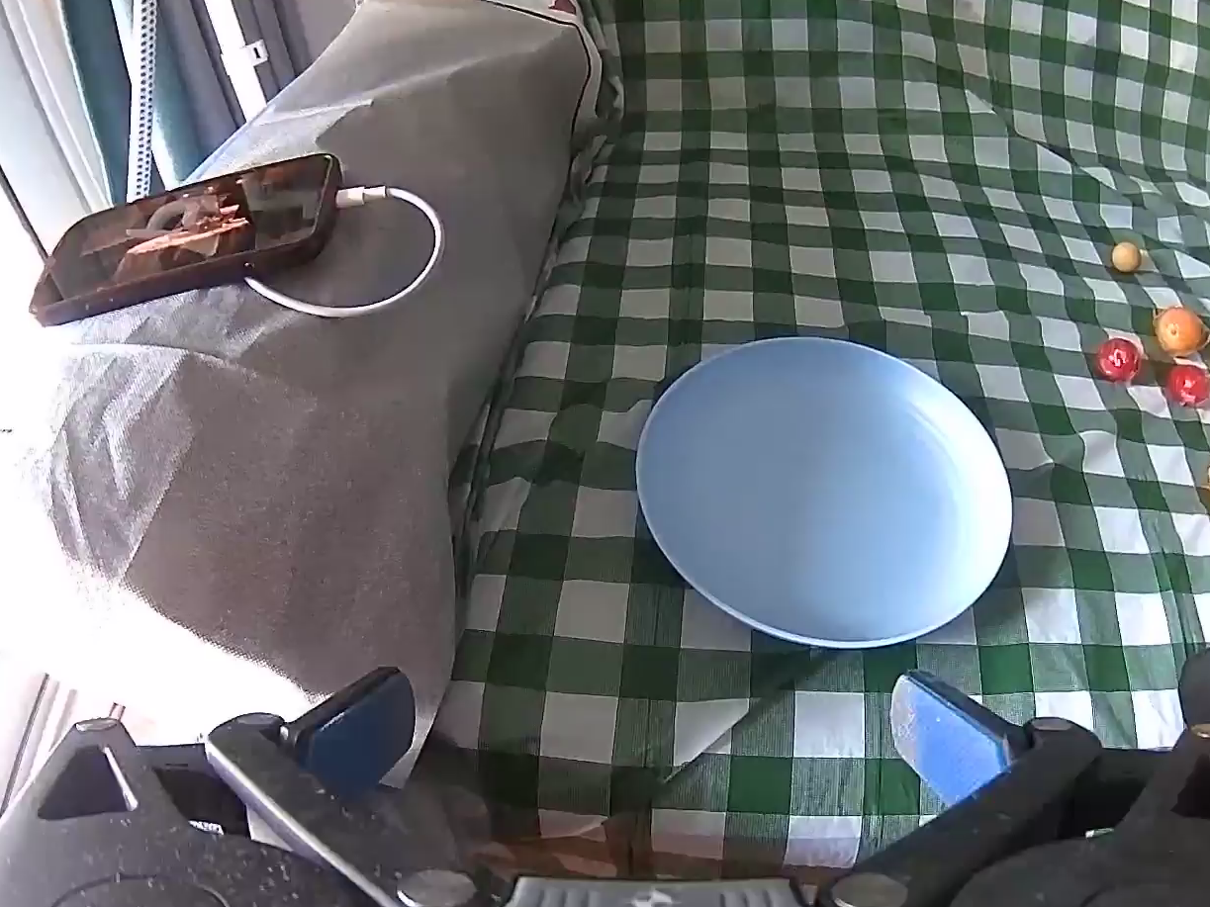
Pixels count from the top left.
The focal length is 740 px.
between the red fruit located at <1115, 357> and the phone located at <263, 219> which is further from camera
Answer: The red fruit is the farther one.
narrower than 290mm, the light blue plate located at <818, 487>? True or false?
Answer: true
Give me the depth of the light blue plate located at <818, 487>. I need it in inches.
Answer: The light blue plate located at <818, 487> sits about 15.1in away.
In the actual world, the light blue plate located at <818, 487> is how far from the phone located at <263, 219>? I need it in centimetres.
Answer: About 30.3cm apart.
